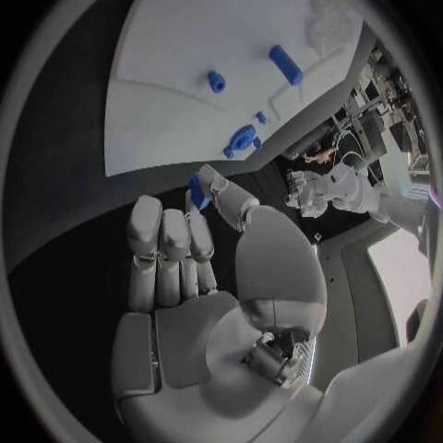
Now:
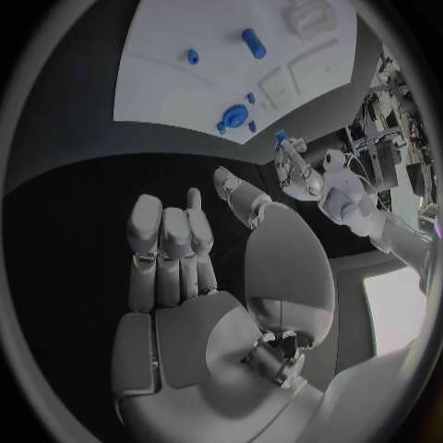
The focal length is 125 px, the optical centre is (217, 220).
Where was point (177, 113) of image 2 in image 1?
[183, 148]
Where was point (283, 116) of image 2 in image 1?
[284, 124]
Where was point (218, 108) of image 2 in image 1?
[226, 133]
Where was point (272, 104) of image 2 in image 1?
[277, 117]
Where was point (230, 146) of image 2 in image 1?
[231, 165]
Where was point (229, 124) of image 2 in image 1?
[237, 147]
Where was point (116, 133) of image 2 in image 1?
[111, 188]
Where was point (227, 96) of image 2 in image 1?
[237, 119]
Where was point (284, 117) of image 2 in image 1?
[284, 125]
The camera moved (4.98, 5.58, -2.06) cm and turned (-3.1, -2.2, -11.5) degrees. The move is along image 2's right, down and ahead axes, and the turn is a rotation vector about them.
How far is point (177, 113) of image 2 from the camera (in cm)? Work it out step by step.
Match in image 1: (183, 148)
Lens distortion: too large to triangulate
Depth ≈ 20.0 cm
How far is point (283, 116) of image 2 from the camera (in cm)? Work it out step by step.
Match in image 1: (284, 124)
Lens distortion: too large to triangulate
Depth ≈ 30.0 cm
